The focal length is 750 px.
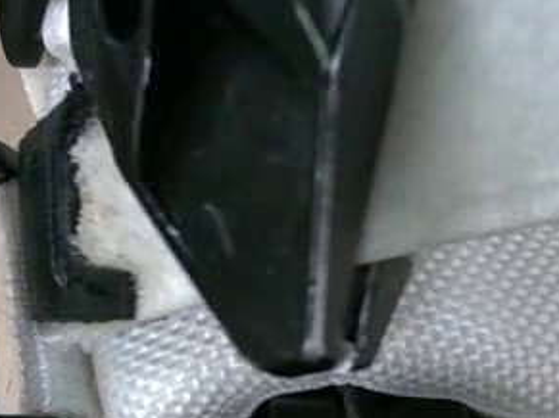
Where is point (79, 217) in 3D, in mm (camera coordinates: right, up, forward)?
(-16, -1, 62)

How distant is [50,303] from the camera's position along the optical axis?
6.3 centimetres

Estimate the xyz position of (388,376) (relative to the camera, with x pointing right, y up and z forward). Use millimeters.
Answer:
(10, -16, 68)

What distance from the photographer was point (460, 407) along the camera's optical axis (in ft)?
0.23

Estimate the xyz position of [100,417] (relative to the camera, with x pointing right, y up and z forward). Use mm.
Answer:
(-16, -19, 67)

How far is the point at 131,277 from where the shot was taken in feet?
0.20

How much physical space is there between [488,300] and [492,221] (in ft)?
0.07

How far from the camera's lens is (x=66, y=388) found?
0.07m

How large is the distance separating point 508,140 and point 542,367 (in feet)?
0.10

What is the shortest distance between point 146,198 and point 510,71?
0.03 meters

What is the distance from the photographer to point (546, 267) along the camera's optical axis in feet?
0.23

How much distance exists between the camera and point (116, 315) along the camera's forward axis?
0.206ft

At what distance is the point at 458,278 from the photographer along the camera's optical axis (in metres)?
0.07

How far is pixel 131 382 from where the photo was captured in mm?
65

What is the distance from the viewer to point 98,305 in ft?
0.20

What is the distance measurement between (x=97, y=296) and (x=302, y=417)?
2.1cm

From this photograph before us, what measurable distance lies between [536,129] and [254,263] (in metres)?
0.02
